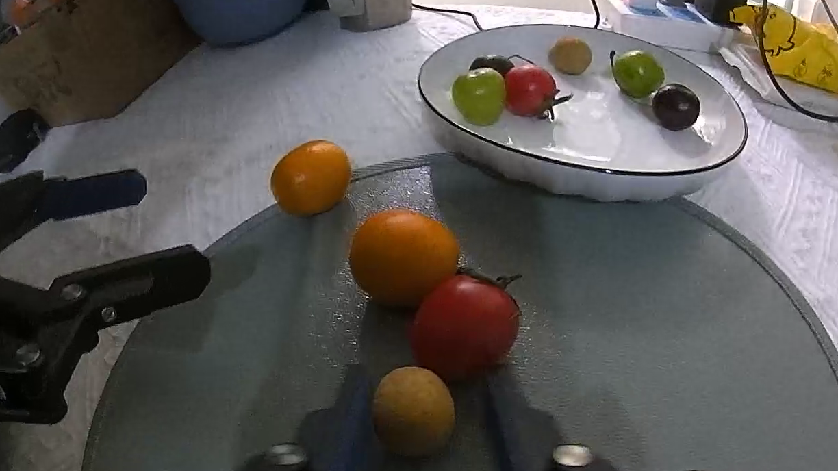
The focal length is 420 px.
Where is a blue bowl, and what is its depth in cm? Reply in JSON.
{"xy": [236, 1], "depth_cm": 30.0}
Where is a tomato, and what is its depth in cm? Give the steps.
Location: (465, 328)
Edge pixels: (422, 302), (507, 353)
Span in pixels = sqrt((507 - 422)**2 + (353 - 302)**2) = 99 px
Actual span ~ 2.9 cm
Distance from the camera = focal length * actual span / span in pixels = 420 * 2.9 / 99 = 12.3 cm
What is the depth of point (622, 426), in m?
0.12
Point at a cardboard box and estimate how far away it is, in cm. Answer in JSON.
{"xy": [92, 53], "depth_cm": 25.2}
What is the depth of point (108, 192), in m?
0.16
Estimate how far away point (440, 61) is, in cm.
22.2
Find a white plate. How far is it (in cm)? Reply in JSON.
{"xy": [605, 149], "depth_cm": 19.0}
